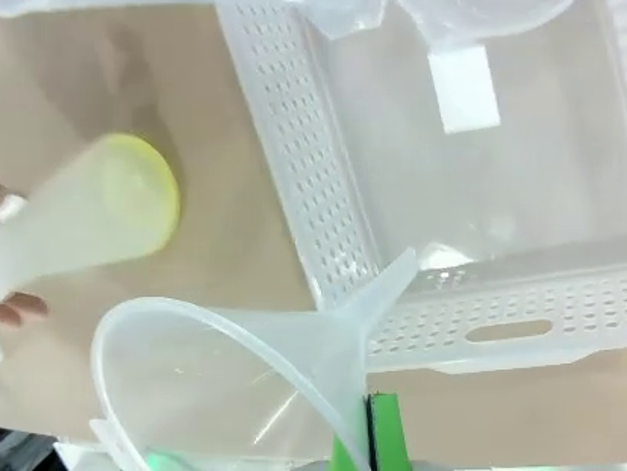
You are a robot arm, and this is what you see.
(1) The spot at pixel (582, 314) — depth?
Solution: The camera is 29.5 centimetres from the spot at pixel (582, 314).
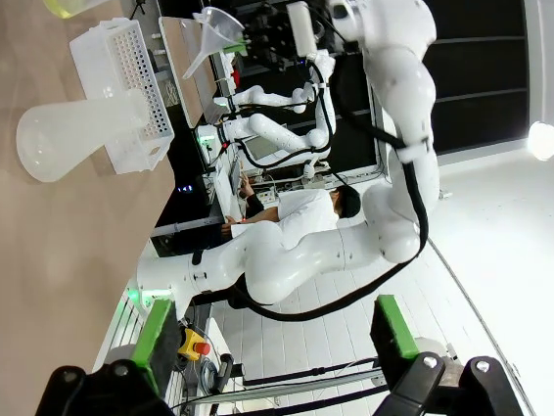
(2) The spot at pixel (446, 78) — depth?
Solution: The camera is 455.9 centimetres from the spot at pixel (446, 78).
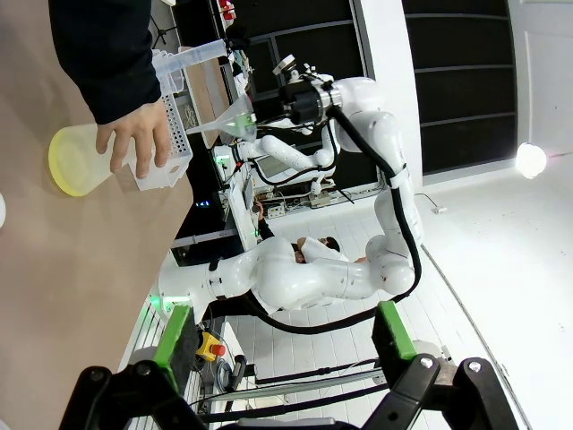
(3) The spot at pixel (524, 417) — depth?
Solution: The camera is 167.8 centimetres from the spot at pixel (524, 417).
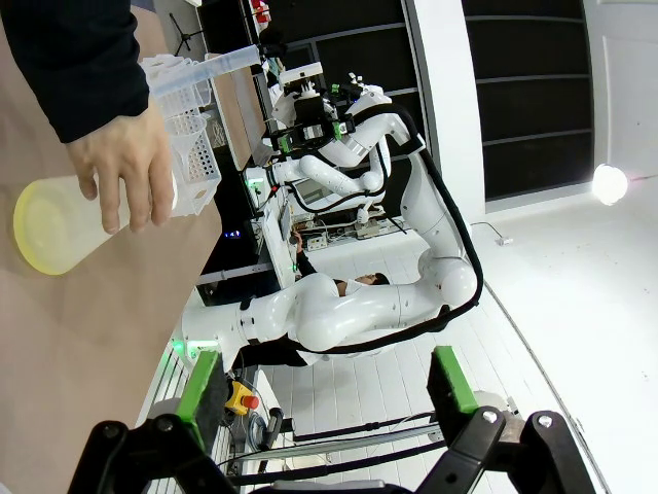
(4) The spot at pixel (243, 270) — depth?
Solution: The camera is 211.3 centimetres from the spot at pixel (243, 270).
